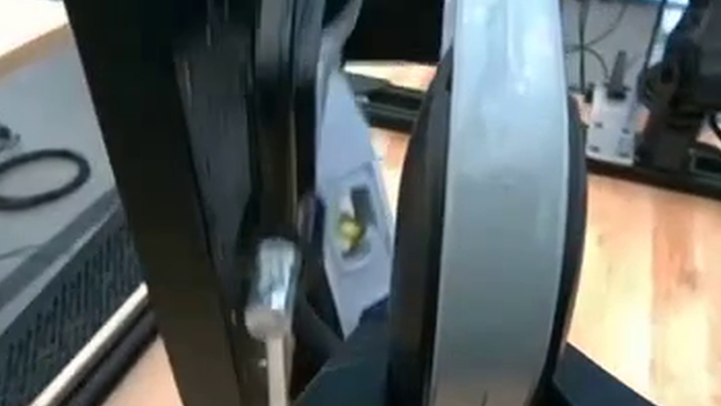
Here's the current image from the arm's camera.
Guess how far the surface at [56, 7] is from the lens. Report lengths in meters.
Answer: 1.100 meters
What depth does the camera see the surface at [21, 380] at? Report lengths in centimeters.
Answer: 76.3 centimeters
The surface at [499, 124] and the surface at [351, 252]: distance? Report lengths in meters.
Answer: 0.192 meters
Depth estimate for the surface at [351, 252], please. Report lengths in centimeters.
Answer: 25.0 centimeters
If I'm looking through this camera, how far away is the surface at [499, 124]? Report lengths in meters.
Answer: 0.061 meters
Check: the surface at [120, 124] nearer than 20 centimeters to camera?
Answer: yes
